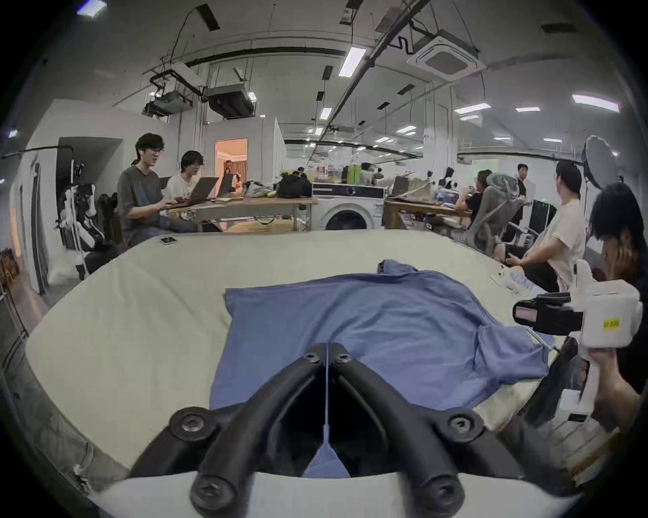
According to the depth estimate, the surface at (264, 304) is 41 cm from the camera.
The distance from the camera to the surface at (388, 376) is 26 cm.
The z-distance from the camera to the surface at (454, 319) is 37 cm.
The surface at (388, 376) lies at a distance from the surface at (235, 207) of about 126 cm.
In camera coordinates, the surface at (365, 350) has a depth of 31 cm.
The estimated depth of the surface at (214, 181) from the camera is 116 cm.
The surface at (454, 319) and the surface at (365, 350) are 24 cm apart.
